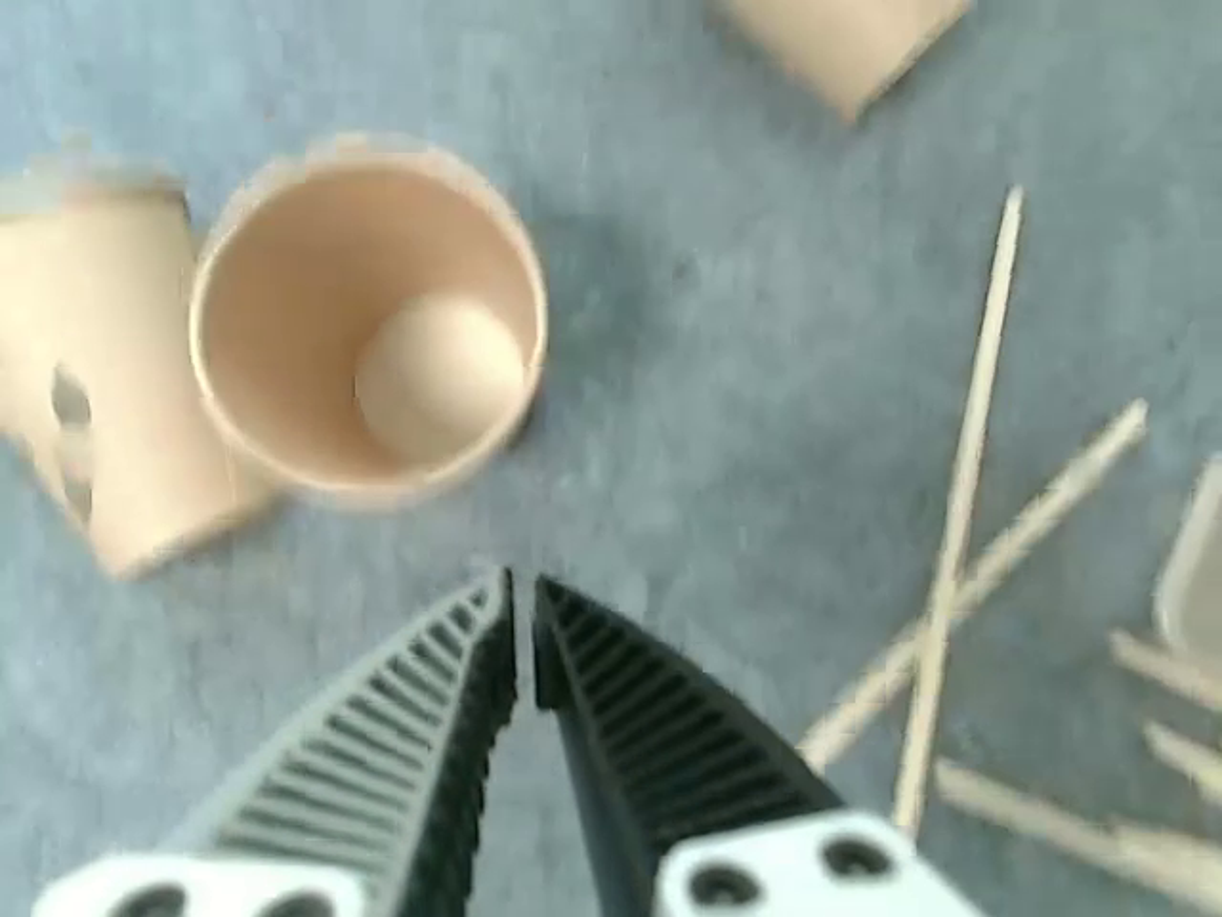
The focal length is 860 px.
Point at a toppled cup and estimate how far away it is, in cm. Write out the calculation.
Location: (96, 402)
Edge pixels: (53, 195), (170, 555)
Apparent span = √((170 − 53)² + (555 − 195)²) = 379 px
Actual span ≈ 8.9 cm
Distance = focal length × actual span ÷ apparent span = 860 × 8.9 ÷ 379 = 20.2 cm
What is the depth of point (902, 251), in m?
0.264
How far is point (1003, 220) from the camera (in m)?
0.265
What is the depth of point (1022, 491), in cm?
26.2
